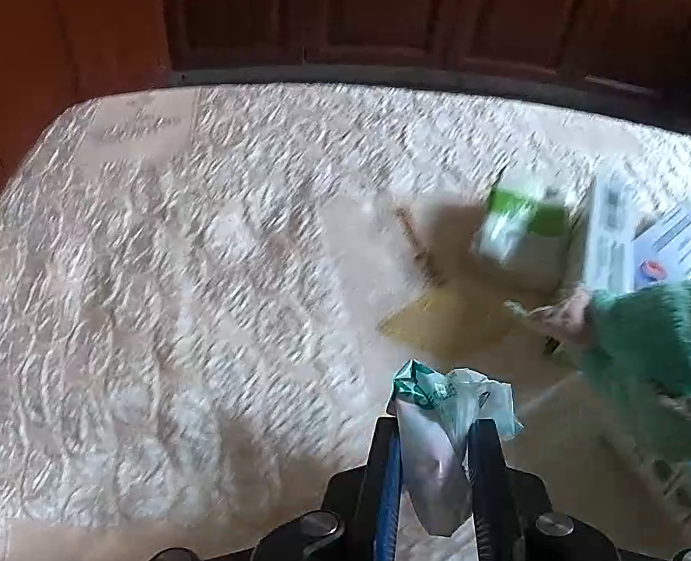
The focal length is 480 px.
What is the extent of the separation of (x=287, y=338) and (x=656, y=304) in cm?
16.9

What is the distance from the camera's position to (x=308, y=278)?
26.1 cm

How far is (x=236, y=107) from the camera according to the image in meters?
0.35

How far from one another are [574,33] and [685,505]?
140.3 centimetres

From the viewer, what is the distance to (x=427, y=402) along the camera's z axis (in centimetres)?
11.9

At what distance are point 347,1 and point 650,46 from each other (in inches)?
36.72

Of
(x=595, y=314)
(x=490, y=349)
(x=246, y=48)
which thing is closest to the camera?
(x=595, y=314)

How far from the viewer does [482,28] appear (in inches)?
46.38

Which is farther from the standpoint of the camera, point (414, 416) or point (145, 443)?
point (145, 443)

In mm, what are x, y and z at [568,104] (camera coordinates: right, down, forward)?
(702, -596, 1370)

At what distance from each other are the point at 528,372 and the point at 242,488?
0.15 m

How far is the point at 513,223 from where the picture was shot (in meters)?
0.26

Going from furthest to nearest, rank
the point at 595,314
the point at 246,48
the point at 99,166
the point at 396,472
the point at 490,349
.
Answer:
the point at 246,48, the point at 99,166, the point at 490,349, the point at 595,314, the point at 396,472

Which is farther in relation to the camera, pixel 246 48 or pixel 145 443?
pixel 246 48

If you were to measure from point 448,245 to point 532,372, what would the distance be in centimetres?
9.1

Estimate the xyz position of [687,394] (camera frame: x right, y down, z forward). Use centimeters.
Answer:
(10.0, 3.3, 11.1)

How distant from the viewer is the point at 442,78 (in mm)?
1323

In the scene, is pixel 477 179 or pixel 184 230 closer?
pixel 184 230

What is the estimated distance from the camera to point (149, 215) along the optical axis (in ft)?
0.93

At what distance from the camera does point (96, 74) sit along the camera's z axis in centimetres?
83.0

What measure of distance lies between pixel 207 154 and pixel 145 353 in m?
0.15

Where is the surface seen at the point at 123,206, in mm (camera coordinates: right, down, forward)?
(-148, -50, 289)

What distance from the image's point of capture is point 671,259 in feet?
0.84
